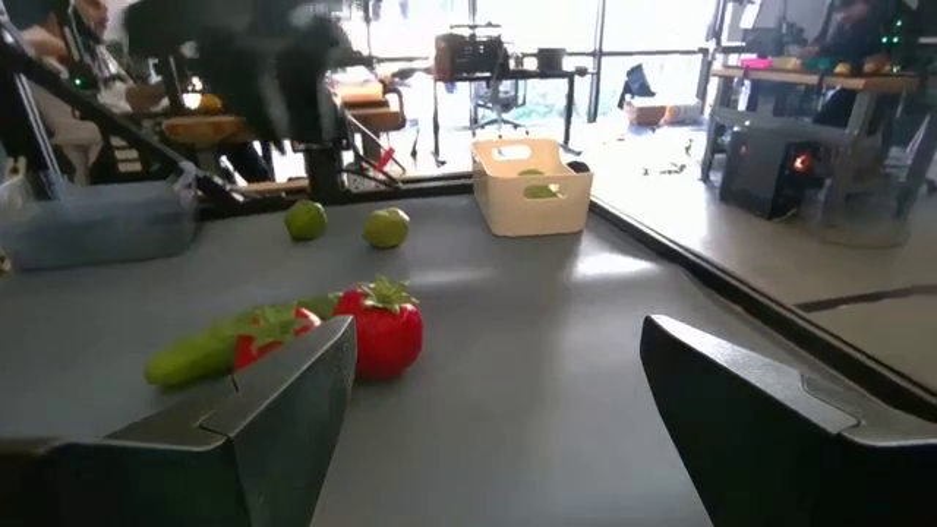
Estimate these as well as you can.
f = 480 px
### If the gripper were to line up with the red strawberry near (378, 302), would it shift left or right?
Left

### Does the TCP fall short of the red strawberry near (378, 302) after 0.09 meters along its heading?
Yep

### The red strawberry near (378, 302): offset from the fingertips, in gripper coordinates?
0.070 meters left, 0.080 meters down and 0.194 meters forward

